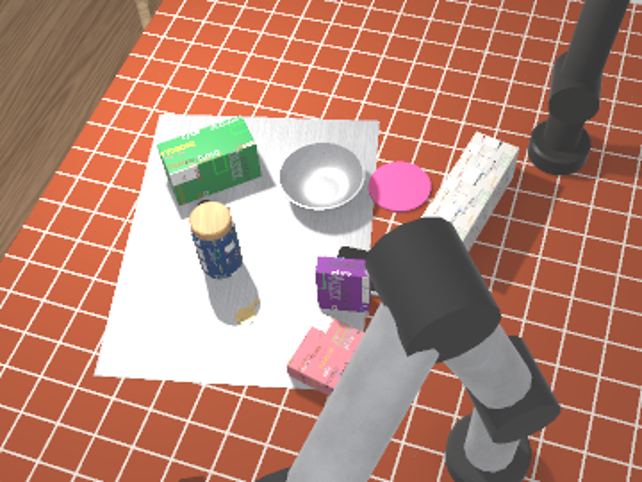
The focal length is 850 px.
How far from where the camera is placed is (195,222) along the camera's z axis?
3.743 feet

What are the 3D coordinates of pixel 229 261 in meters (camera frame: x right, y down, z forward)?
(-0.127, 0.029, 1.184)

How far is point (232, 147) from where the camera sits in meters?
1.260

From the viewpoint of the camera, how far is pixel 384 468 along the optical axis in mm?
1044

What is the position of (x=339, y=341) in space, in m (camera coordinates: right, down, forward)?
(0.025, 0.133, 1.115)

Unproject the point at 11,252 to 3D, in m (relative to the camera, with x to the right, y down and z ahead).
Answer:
(-0.459, 0.017, 1.264)

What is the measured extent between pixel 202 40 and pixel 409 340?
101.9 cm

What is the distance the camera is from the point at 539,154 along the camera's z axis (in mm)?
1280

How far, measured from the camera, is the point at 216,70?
4.796 feet

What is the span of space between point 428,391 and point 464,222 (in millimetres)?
239

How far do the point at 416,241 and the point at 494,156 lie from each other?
25.04 inches

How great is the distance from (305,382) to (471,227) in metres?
0.309

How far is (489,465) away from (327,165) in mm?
537

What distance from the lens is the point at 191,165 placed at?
1.244 meters

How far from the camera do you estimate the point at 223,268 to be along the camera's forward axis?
3.908 feet

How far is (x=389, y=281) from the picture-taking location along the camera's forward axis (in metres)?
0.639

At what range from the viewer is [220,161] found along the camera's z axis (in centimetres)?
125.9
